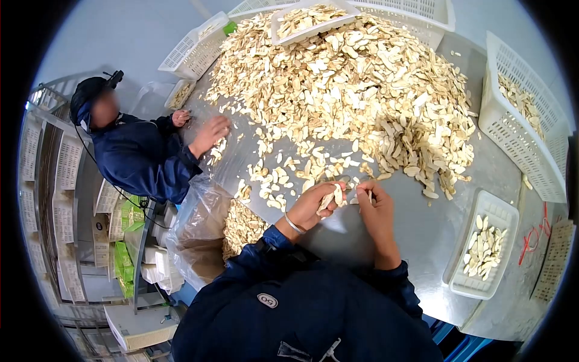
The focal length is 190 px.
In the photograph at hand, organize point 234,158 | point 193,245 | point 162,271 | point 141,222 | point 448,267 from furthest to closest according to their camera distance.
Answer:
point 162,271 → point 141,222 → point 193,245 → point 234,158 → point 448,267

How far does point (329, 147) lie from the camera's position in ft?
1.597

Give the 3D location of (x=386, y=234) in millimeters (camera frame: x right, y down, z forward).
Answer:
(170, 109, 322)

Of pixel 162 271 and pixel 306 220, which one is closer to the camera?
pixel 306 220

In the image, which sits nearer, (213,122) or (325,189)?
(325,189)

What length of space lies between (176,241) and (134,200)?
686 millimetres

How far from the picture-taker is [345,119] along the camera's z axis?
0.457 m

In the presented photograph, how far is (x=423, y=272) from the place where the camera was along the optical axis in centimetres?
33.1

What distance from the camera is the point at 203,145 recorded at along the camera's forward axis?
0.604 m

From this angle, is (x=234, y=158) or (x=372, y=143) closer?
(x=372, y=143)

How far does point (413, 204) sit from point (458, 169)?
0.166 m

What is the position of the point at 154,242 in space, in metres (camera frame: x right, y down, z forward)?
(-1.439, 0.627, 1.323)

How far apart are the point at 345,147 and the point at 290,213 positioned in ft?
0.755

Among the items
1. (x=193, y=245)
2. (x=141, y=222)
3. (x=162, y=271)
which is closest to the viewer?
(x=193, y=245)

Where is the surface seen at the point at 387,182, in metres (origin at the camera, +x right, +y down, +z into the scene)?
(0.216, 0.008, 0.417)

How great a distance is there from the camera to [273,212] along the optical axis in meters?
0.493

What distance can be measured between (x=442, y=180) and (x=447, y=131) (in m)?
0.128

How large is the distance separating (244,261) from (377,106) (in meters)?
0.478

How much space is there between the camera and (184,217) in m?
0.696

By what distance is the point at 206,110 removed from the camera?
74.0 centimetres

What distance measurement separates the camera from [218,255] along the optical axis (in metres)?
0.905

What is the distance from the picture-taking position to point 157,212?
1531 millimetres

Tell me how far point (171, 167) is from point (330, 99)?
57.1cm
